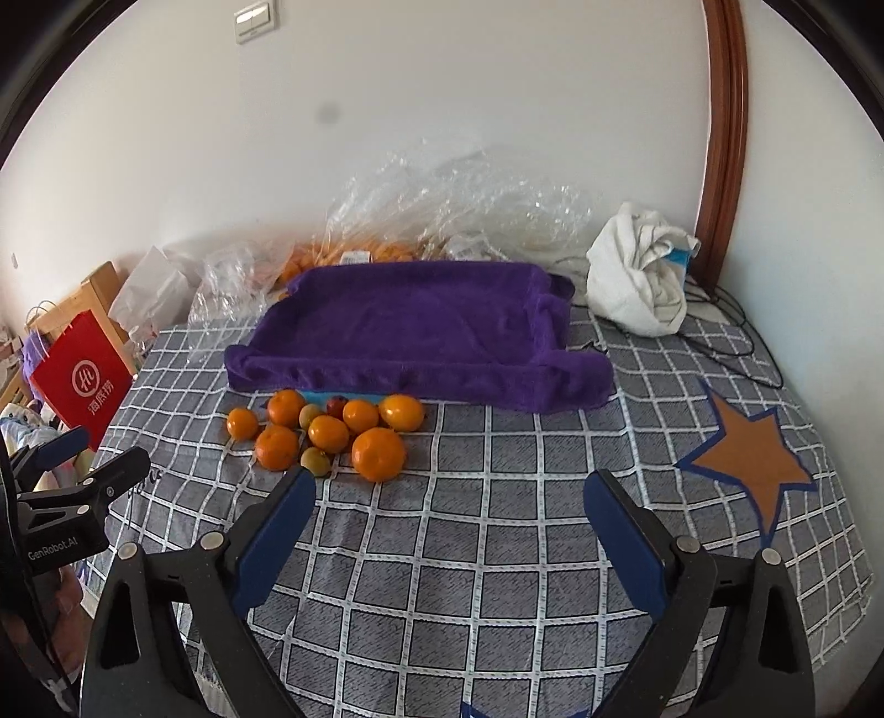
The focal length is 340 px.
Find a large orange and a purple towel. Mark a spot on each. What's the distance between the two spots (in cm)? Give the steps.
Large orange: at (379, 449), depth ~ 24.7 cm
Purple towel: at (477, 332), depth ~ 37.5 cm
Offset across the image ~ 13.2 cm
Depth offset = 37.5 - 24.7 = 12.8 cm
Straight-line distance = sqrt(offset across the image**2 + depth offset**2) = sqrt(13.2**2 + 12.8**2) = 18.4 cm
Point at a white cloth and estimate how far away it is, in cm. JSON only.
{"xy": [633, 288], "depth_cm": 32.9}
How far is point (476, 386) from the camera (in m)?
0.300
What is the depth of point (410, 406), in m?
0.283
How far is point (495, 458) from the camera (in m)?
0.264
